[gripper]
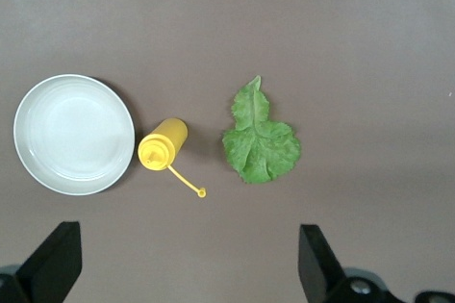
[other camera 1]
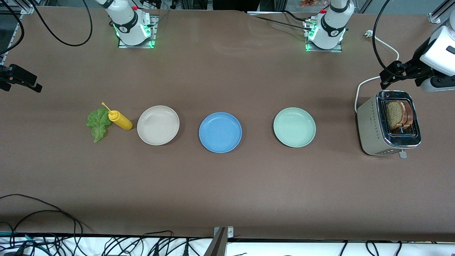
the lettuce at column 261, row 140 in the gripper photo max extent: 14 centimetres
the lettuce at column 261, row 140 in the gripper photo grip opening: 9 centimetres
